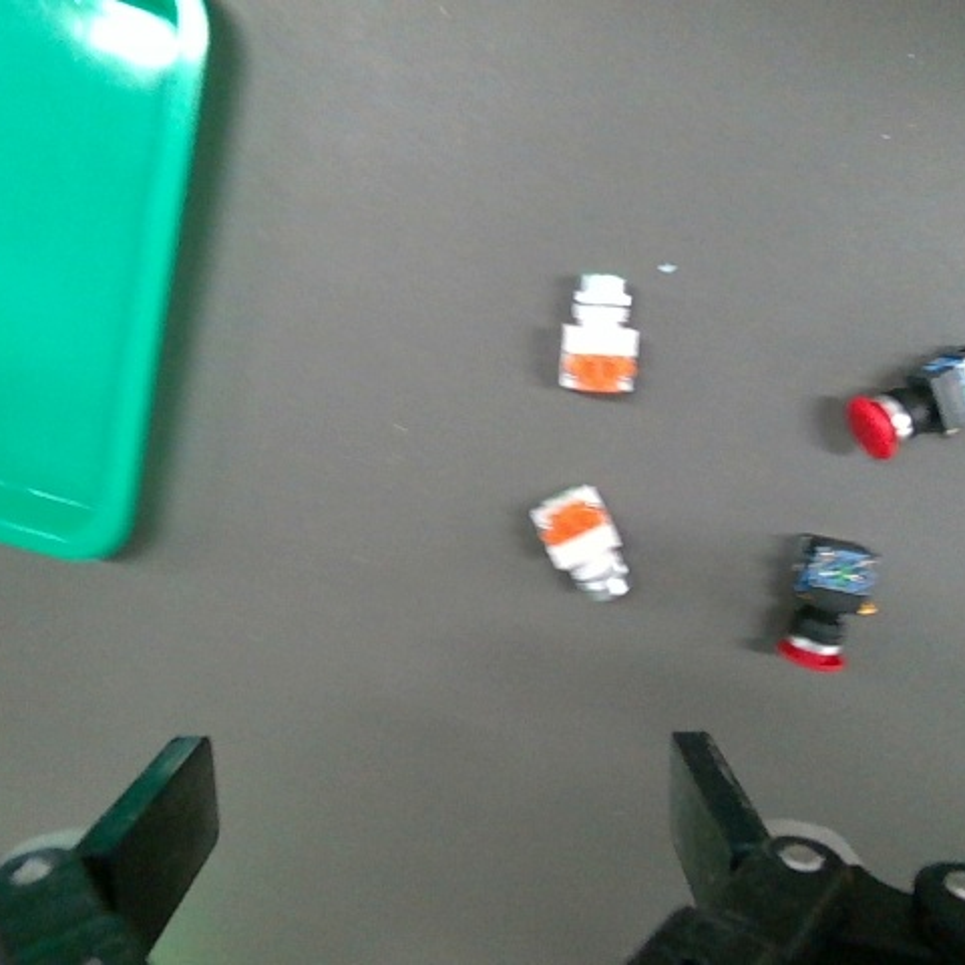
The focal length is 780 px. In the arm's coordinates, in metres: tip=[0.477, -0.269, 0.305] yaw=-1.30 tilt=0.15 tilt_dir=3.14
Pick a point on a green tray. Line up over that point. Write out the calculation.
Green tray: pixel (21, 129)
Going straight down, the gripper lands at: (497, 477)
Gap right in the image ≈ -0.257 m
Gap up in the image ≈ 0.199 m
Image right, in the arm's axes = (cos(yaw), sin(yaw)) = (cos(-1.30), sin(-1.30)) = (0.267, -0.964)
Image up, in the arm's axes = (-sin(yaw), cos(yaw)) = (0.964, 0.267)
Move = gap right × image right + gap up × image up = -0.257 × (0.267, -0.964) + 0.199 × (0.964, 0.267) = (0.123, 0.301) m
Target = tip + move = (0.477, -0.269) + (0.123, 0.301) = (0.600, 0.032) m
Distance to move = √(0.123² + 0.301²) = 0.325 m
Already lined up (within 0.02 m)? 0.325 ≥ 0.02, so no
